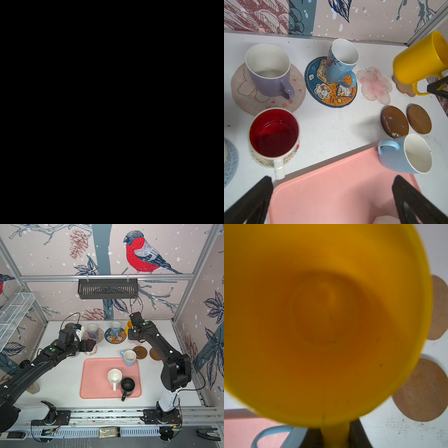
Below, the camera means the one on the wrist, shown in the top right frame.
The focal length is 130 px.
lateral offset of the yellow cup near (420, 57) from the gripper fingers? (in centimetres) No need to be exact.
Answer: Right by 19 cm
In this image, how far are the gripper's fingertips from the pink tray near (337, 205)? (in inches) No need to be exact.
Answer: Approx. 10 in
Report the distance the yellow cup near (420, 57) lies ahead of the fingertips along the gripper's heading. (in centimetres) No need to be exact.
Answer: Approx. 22 cm
